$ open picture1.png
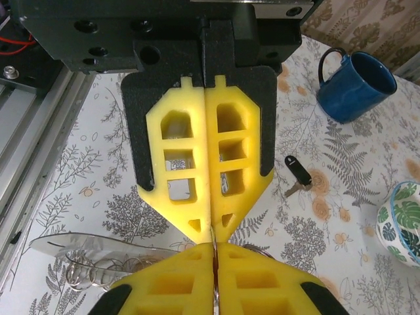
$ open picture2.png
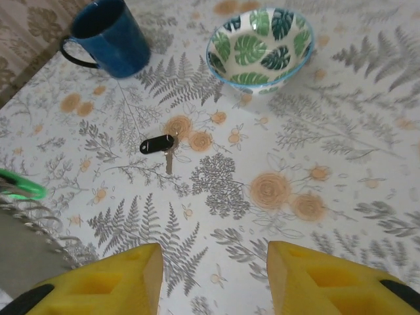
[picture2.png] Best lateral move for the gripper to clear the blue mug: right.
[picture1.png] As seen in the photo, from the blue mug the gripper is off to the left.
